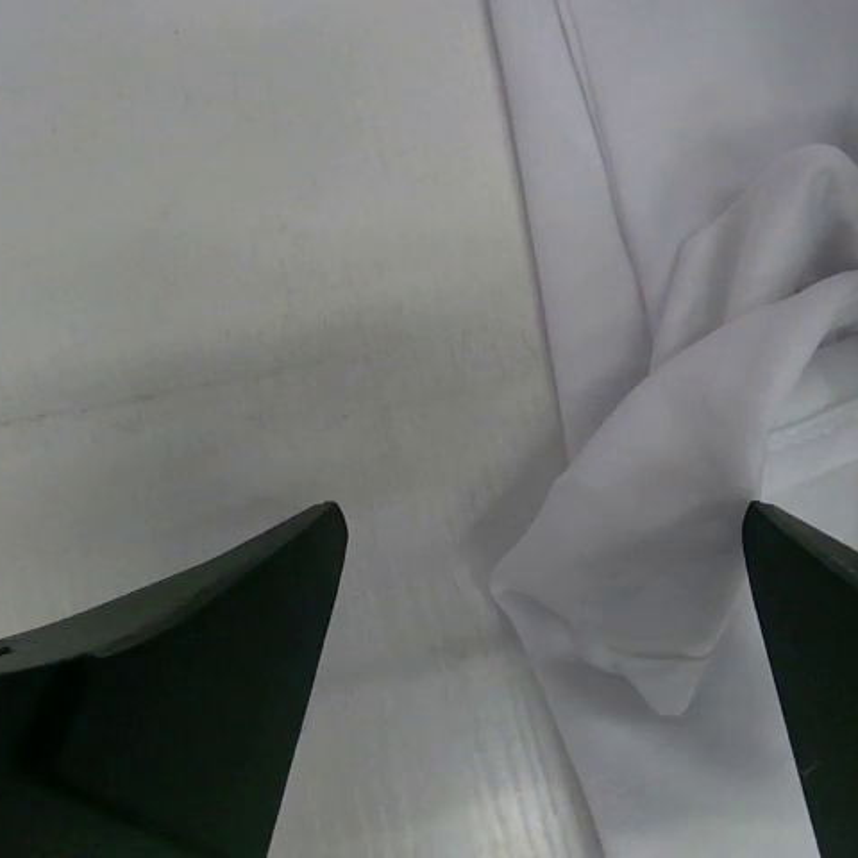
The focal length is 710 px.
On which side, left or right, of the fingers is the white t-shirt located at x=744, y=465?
right
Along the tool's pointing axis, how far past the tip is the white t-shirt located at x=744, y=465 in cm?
0.8 cm
